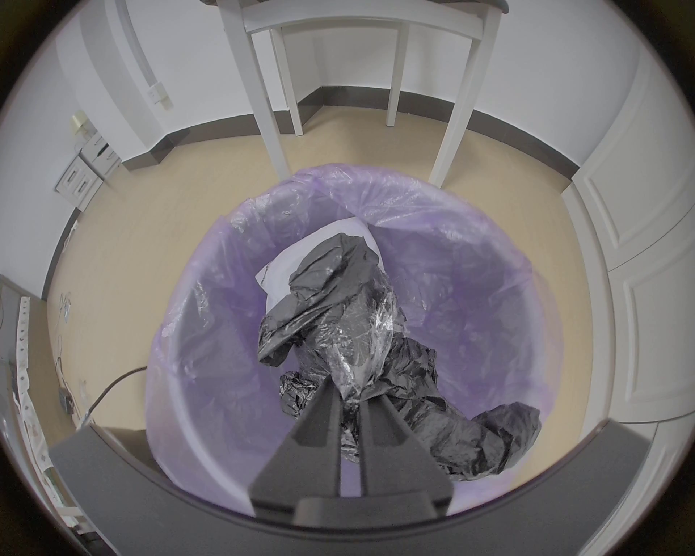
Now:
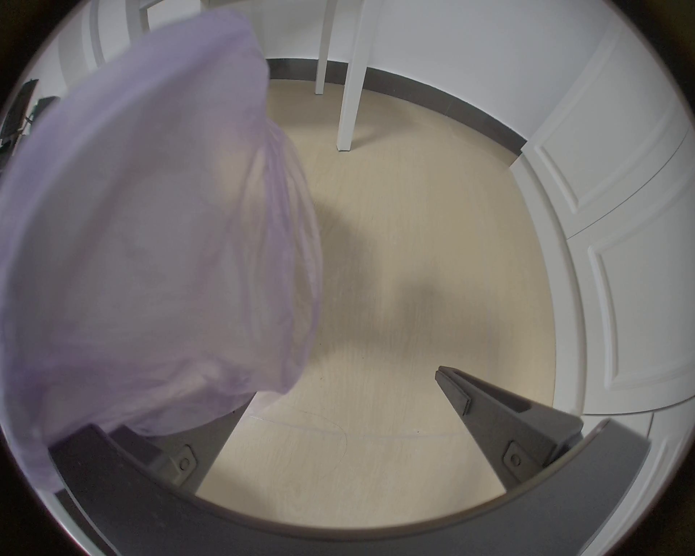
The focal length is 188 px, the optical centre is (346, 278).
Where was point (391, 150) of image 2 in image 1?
[469, 191]
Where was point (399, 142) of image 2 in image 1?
[472, 180]
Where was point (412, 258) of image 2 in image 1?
hidden
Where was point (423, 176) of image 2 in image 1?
[497, 217]
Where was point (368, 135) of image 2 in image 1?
[447, 175]
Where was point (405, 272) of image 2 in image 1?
hidden
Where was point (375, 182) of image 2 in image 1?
hidden
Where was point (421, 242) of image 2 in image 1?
hidden
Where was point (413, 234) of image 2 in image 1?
hidden
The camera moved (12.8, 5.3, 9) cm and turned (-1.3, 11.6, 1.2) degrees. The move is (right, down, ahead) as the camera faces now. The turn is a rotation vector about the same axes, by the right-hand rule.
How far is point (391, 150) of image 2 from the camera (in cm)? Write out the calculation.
Match in image 1: (469, 191)
Lens distortion: too large to triangulate
Depth: about 39.2 cm
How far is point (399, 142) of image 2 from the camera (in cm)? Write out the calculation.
Match in image 1: (472, 180)
Lens distortion: too large to triangulate
Depth: about 41.2 cm
